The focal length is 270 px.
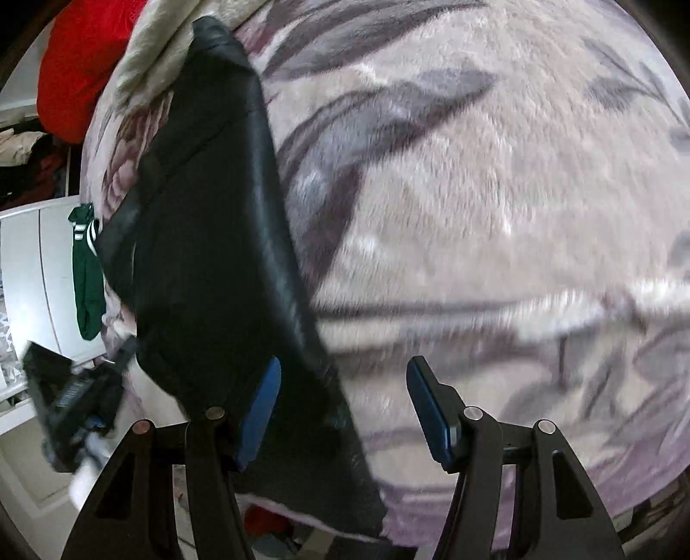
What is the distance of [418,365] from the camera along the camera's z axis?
107 mm

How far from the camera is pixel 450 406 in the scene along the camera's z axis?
0.257 feet

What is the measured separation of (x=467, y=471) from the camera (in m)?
0.052

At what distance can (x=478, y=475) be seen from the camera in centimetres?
4.9

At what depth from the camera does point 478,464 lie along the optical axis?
0.052 metres

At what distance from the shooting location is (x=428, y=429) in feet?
0.263

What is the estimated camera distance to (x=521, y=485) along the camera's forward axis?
0.158 ft

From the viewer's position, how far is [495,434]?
63mm

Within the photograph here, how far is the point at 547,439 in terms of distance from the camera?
0.054 metres
